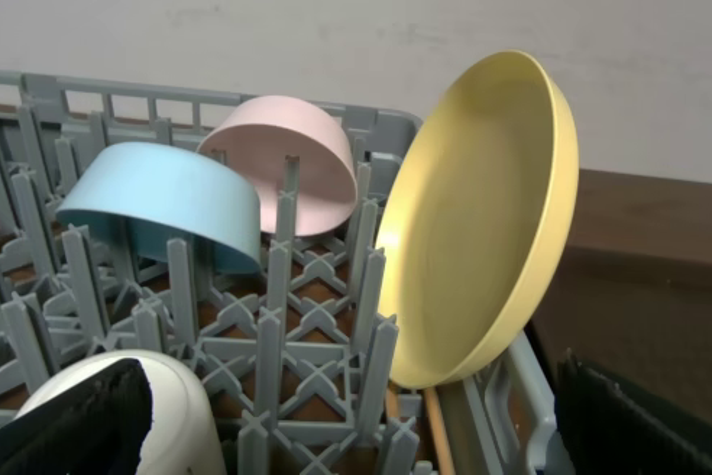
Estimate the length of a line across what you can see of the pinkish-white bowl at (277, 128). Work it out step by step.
Physical size ≈ 11.8 cm
Edge pixels: (242, 105), (338, 225)
Size in the image = √((338 - 242)² + (225 - 105)²) = 154 px
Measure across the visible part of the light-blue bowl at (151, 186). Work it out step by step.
Physical size ≈ 9.8 cm
Edge pixels: (79, 182), (259, 227)
Size in the image = √((259 - 79)² + (227 - 182)²) = 186 px
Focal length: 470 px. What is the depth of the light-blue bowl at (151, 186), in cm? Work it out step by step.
Depth = focal length × physical size / size in the image = 470 × 9.8 / 186 = 24.8 cm
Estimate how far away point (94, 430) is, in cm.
8.0
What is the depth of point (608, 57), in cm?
56.3
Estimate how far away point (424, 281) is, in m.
0.301
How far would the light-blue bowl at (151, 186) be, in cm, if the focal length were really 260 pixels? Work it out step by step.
Depth = focal length × physical size / size in the image = 260 × 9.8 / 186 = 13.7 cm
